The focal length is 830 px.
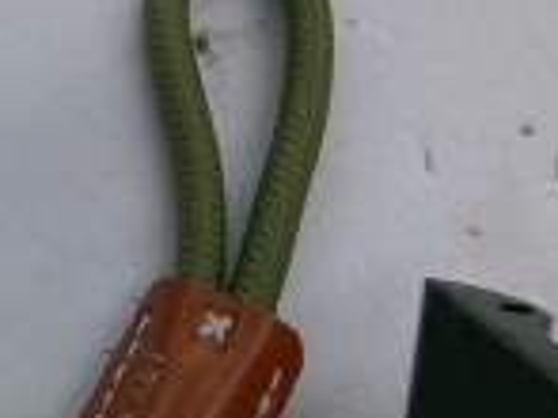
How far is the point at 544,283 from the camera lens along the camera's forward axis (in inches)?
5.29

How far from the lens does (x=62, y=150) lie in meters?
0.123

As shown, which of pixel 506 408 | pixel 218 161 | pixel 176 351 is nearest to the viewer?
pixel 506 408

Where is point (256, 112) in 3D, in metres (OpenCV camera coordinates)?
(-0.004, -0.015, 0.133)

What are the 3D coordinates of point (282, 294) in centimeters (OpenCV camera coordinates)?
(0.0, 1.3, 12.4)

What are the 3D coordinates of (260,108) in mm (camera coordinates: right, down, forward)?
(-4, -16, 134)

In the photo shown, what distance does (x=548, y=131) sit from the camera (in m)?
0.144

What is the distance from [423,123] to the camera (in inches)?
5.48

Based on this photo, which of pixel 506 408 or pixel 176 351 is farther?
pixel 176 351

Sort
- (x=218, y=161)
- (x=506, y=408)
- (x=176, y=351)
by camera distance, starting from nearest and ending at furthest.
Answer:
(x=506, y=408) < (x=176, y=351) < (x=218, y=161)

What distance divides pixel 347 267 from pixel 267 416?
29 millimetres

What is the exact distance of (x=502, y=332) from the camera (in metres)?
0.086

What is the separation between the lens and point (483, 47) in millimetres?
147

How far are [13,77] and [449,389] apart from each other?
78 mm

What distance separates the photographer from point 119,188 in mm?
123

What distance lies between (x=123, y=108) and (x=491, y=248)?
5.9 centimetres

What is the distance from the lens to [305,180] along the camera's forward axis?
0.127 m

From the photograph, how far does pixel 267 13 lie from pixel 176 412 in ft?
0.227

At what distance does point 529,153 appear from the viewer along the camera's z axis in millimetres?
142

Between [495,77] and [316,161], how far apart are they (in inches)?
1.34

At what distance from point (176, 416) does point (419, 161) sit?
59 millimetres

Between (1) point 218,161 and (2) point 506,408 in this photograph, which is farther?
(1) point 218,161
